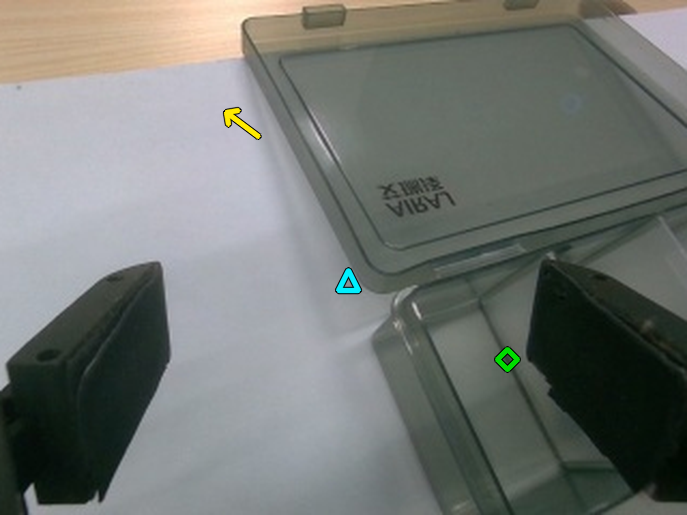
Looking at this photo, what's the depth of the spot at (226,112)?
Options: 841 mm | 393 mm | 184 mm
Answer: 184 mm
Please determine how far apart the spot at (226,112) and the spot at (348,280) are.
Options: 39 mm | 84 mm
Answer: 84 mm
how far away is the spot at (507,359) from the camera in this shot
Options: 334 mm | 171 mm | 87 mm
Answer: 171 mm
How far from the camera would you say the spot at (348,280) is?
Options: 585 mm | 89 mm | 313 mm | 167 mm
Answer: 167 mm
